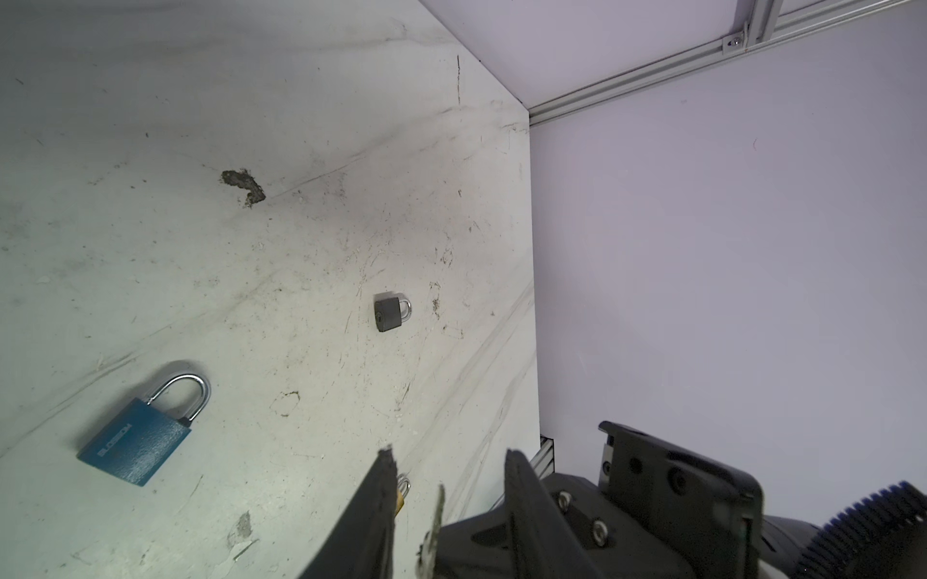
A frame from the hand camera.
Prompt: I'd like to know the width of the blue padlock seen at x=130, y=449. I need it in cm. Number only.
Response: 3.7

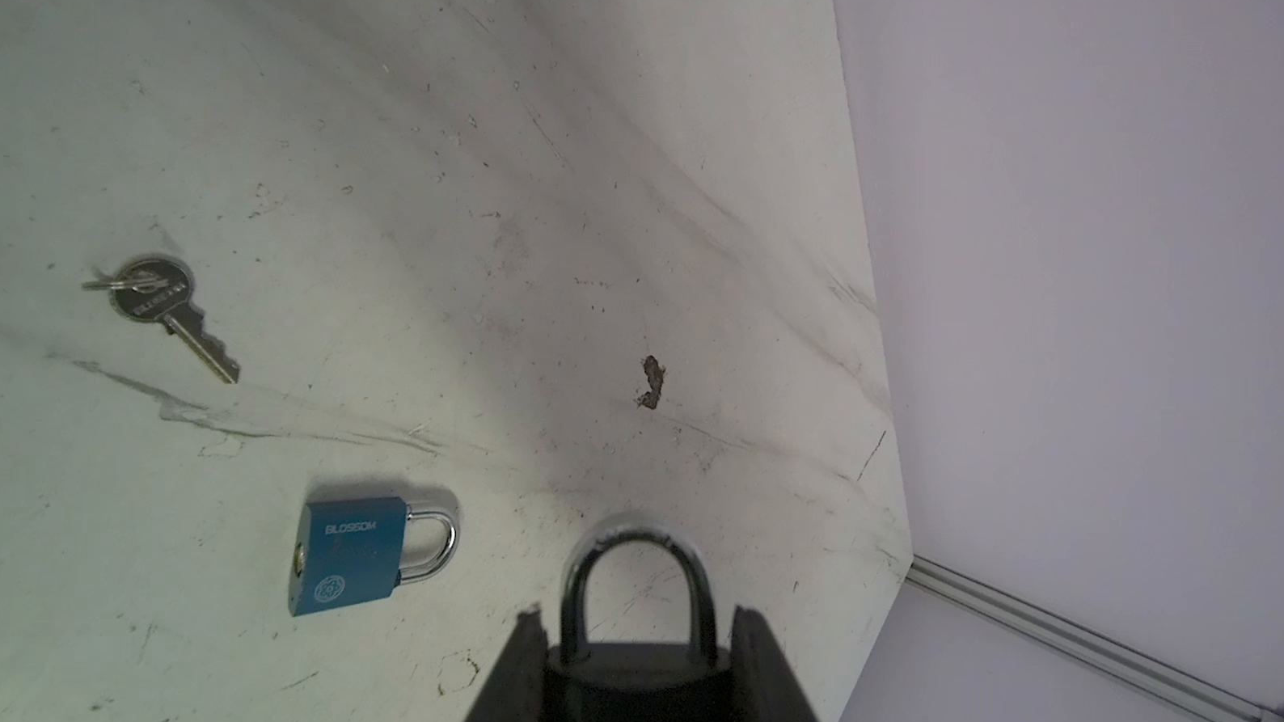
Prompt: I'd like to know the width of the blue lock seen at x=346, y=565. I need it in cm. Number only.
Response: 3.7

